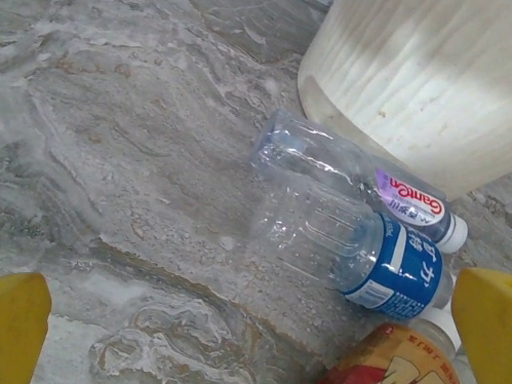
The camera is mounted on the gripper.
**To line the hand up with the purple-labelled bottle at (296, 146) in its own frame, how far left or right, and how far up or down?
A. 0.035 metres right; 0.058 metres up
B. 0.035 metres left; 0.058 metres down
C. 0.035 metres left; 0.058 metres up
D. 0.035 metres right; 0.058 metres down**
D.

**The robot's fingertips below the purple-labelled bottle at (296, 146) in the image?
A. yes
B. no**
A.

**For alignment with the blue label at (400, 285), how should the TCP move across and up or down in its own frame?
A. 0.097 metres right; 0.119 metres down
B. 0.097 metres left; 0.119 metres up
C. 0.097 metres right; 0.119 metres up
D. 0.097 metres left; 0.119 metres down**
A.

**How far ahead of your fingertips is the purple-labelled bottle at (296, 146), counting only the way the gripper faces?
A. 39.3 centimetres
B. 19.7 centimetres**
B.

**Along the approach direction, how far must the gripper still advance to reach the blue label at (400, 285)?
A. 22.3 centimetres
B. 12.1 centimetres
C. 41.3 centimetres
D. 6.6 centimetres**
B.

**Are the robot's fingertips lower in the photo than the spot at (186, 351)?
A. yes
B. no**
B.

